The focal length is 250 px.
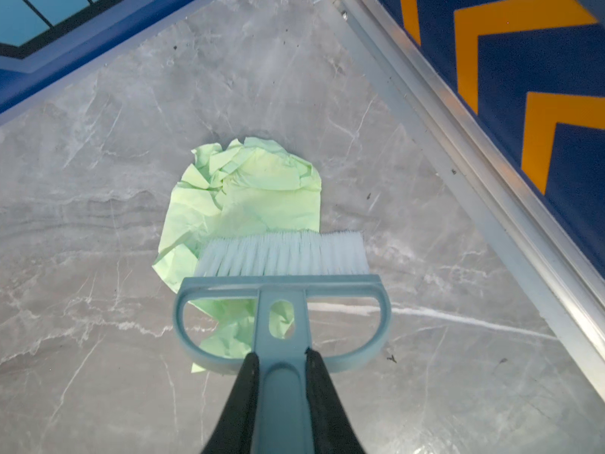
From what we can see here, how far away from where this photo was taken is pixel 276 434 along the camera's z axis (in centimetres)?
6.2

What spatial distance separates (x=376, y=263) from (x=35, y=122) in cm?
28.9

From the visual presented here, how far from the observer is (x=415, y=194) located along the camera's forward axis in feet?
0.593

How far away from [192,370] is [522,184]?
0.960ft

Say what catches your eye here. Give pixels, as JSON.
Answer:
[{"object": "aluminium rail", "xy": [478, 196]}, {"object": "brush", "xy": [281, 258]}]

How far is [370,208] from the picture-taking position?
179 millimetres

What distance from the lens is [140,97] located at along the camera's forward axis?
0.195 metres

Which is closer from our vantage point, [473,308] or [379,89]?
[473,308]

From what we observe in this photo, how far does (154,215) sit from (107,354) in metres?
0.092

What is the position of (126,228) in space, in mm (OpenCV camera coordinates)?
(-129, 1, 177)

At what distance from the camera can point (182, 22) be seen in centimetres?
20.6

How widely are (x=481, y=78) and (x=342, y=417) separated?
26.3 cm

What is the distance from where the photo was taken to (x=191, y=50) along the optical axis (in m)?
0.202

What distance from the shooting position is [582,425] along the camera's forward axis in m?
0.159

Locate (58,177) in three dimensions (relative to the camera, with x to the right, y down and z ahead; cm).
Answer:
(-19.2, -3.7, 18.4)

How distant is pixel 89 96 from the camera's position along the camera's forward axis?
0.641 ft

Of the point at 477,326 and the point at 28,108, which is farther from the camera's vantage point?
the point at 28,108

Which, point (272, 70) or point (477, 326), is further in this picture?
point (272, 70)
